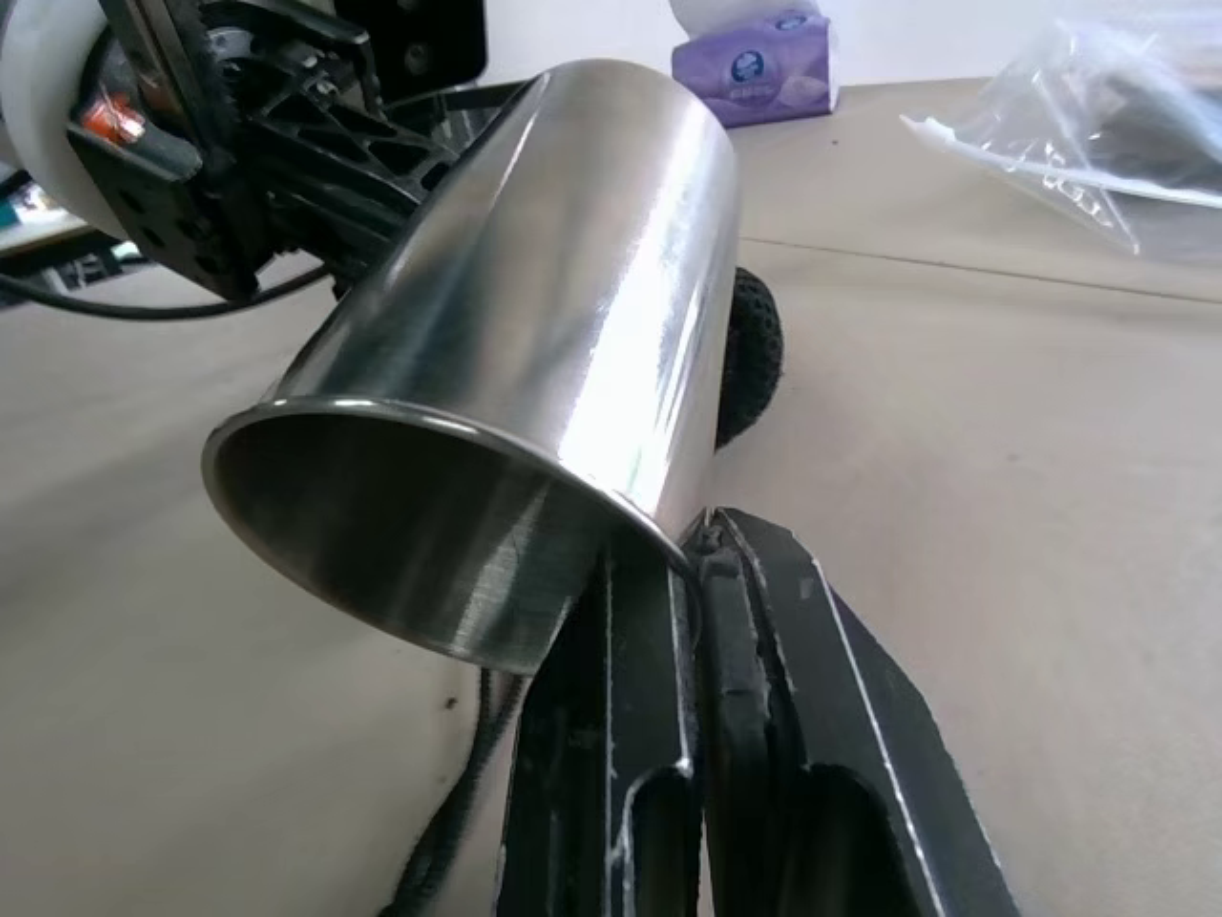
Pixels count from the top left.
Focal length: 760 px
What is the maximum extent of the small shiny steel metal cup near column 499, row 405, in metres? I'd guess 0.091 m.
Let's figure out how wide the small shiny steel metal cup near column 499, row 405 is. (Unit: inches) Approximately 1.8 in.
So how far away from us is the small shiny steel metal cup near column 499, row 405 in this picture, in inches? Maybe 2.8 in.
